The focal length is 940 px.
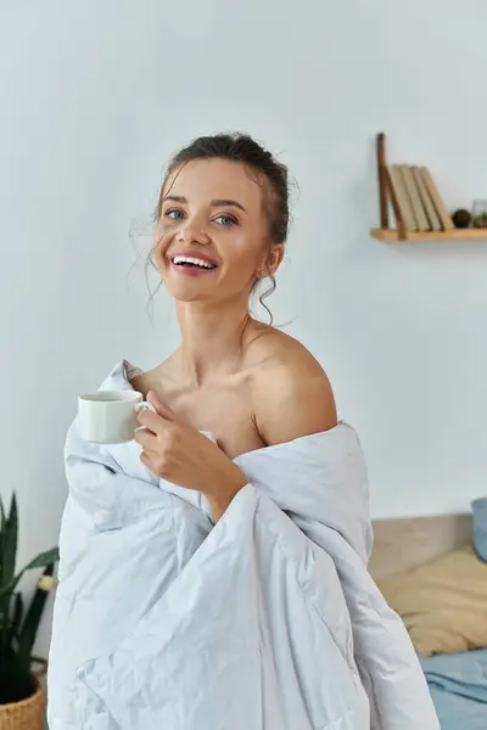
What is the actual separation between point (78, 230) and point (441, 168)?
117 cm

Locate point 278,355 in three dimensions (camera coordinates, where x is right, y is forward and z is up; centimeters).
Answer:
(5, 135, 1)

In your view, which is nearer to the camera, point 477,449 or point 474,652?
point 474,652

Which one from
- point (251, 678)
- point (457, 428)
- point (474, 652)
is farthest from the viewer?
point (457, 428)

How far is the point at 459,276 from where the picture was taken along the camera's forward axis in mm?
3076

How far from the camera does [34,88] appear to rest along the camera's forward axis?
8.75 feet

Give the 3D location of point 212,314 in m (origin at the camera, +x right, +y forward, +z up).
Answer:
(-0.05, 1.37, 0.07)

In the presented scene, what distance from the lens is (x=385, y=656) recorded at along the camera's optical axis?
4.22 feet

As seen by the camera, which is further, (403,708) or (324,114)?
(324,114)

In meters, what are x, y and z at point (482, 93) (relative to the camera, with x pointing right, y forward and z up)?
(0.77, 3.02, 0.87)

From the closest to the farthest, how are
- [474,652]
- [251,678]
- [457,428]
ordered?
[251,678] < [474,652] < [457,428]

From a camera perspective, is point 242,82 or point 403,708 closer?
point 403,708

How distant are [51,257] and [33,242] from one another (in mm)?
66

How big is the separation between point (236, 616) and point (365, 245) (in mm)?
1963

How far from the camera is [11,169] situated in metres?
2.68

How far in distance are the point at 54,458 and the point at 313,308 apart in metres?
0.92

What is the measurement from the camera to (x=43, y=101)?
2.68 meters

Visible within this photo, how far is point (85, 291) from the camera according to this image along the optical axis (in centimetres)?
277

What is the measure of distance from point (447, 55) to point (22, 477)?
73.0 inches

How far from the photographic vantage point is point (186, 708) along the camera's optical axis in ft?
3.88

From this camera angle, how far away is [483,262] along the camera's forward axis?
122 inches

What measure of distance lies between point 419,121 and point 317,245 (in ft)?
1.69

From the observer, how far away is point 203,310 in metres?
1.37
